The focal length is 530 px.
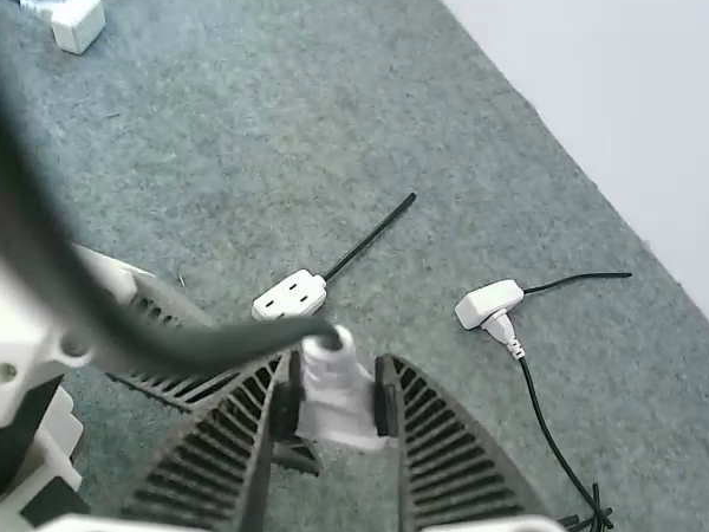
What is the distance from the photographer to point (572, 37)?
1.646 ft

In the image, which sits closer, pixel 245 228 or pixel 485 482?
pixel 485 482

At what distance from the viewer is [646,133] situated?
472 mm

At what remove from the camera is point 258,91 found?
1.539 feet

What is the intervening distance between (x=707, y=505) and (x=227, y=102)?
19.65 inches

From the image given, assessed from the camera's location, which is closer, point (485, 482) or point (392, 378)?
point (485, 482)

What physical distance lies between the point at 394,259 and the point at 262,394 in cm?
32.2

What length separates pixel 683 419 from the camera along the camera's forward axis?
0.428 meters

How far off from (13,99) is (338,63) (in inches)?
10.60

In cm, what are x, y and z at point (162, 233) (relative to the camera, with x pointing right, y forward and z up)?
(-14.0, 39.3, 2.4)

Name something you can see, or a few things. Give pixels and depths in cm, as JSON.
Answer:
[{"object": "outlet socket", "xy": [290, 294], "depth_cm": 37.4}, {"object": "white plug", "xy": [332, 396], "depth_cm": 12.7}]

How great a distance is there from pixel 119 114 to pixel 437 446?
416mm

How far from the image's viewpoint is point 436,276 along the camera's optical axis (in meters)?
0.431

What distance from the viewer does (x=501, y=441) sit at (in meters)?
0.383

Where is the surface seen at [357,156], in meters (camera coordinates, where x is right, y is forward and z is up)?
(0.003, 0.463, 0.095)

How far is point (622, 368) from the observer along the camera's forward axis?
0.435 metres

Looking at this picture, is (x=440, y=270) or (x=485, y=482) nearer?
(x=485, y=482)

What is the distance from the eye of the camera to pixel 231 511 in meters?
0.078
